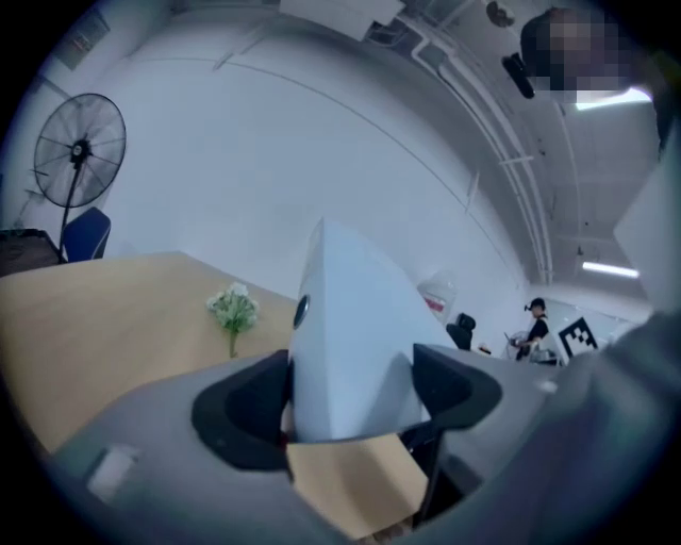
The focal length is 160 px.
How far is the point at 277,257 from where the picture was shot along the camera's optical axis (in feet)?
2.825

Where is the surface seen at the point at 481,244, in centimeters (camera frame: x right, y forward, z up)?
(155.7, 152.2, 29.6)

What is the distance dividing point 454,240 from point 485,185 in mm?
1046

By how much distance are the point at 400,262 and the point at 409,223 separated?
0.996 ft

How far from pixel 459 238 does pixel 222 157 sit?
1.953 m

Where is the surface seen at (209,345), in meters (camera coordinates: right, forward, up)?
(-0.327, 0.291, -0.180)

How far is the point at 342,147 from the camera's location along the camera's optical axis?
88.6 cm

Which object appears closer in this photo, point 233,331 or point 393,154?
point 233,331

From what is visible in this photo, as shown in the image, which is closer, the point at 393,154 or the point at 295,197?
the point at 295,197

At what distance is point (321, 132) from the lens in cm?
82.8

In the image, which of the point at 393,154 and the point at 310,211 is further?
the point at 393,154

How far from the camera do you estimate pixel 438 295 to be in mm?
1066

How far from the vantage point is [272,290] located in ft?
2.877

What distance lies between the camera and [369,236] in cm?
103.2

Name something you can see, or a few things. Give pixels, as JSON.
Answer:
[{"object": "folder", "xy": [346, 331]}]

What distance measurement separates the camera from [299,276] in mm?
918

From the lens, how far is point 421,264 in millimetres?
1220

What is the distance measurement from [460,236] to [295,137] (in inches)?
63.09
